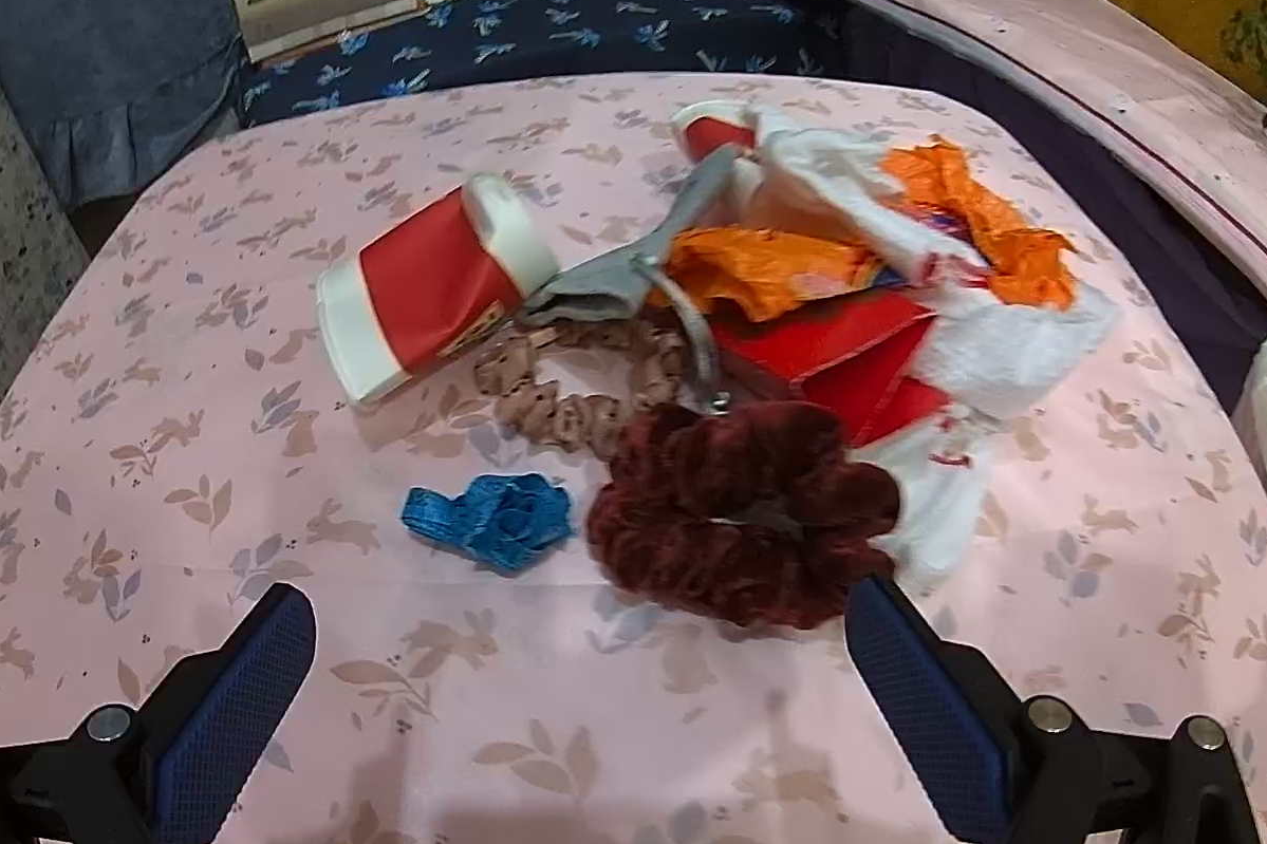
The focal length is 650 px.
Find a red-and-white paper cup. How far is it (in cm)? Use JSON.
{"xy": [436, 298], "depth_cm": 22.2}
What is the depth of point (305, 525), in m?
0.213
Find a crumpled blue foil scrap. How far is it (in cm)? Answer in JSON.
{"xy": [495, 520], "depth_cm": 18.8}
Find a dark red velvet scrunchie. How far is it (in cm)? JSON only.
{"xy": [732, 520], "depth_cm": 18.1}
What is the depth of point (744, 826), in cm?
14.3
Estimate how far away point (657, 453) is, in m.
0.186
